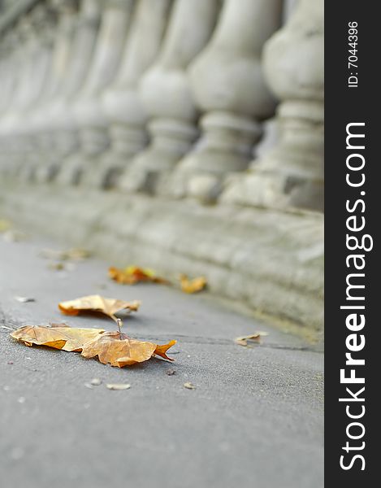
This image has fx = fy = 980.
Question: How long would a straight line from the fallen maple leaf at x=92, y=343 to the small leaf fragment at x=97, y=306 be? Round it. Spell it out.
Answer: eighteen centimetres

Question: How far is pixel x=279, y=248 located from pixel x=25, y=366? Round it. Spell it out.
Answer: fifty-two centimetres

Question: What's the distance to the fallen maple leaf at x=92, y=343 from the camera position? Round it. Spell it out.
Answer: ninety-three centimetres

